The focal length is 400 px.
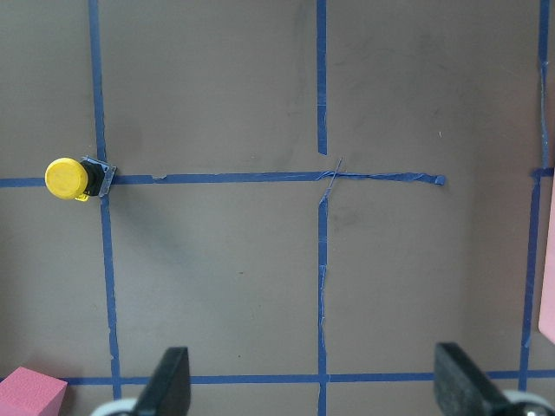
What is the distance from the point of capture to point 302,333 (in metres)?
0.466

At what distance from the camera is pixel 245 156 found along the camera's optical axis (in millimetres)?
440

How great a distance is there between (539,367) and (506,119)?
0.953 feet

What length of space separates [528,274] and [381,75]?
27.8 cm

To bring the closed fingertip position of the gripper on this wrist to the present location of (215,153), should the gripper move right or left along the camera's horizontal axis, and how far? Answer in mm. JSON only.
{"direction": "left", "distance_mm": 81}

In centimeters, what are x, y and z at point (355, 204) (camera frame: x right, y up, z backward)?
(8.6, 0.5, -44.6)

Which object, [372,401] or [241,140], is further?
[372,401]

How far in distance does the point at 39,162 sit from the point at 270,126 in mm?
258

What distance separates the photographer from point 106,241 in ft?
1.490

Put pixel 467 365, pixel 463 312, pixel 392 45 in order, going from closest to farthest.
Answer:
1. pixel 467 365
2. pixel 392 45
3. pixel 463 312

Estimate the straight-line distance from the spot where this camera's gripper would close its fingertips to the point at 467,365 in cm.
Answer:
5.9

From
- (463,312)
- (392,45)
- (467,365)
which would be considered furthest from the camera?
(463,312)

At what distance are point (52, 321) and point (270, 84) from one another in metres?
0.368

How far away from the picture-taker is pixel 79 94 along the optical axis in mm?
433

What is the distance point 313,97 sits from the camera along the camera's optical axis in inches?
16.99

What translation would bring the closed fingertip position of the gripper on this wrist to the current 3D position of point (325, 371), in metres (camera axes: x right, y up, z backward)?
(0.043, -0.132, -0.311)

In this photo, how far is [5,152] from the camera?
1.451 ft

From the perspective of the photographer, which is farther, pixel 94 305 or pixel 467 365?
pixel 94 305

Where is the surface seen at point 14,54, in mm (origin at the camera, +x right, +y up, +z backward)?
(-283, 166, -428)

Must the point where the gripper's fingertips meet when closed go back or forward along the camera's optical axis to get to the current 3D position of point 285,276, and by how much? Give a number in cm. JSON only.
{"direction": "forward", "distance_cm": 29.7}

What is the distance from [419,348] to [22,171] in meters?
0.492

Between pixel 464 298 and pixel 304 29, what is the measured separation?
34.6 centimetres

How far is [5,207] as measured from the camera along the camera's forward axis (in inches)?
17.73

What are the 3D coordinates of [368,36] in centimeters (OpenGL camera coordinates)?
(9.4, 18.2, -42.3)

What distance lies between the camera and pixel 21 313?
0.466 meters

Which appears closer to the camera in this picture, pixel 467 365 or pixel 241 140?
pixel 467 365

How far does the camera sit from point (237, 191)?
17.53 inches
